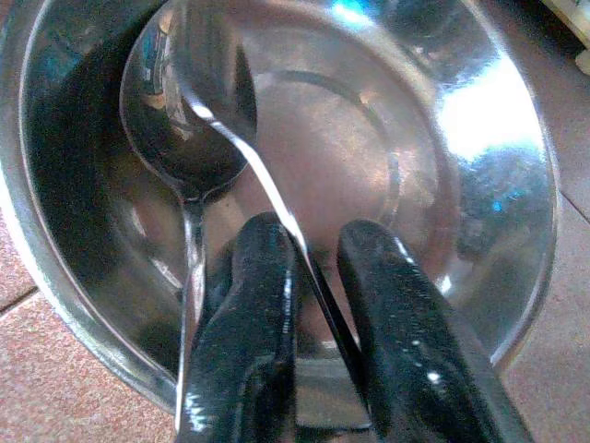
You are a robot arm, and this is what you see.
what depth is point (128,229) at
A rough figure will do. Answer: I'd estimate 4 inches.
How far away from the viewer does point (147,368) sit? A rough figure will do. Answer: Estimated at 3 inches.
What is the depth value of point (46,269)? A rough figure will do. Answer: It's 3 inches away.
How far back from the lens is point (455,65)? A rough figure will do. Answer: Close to 6 inches.
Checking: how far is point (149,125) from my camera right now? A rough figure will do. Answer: Somewhere near 4 inches.
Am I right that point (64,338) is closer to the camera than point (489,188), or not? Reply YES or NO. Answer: YES
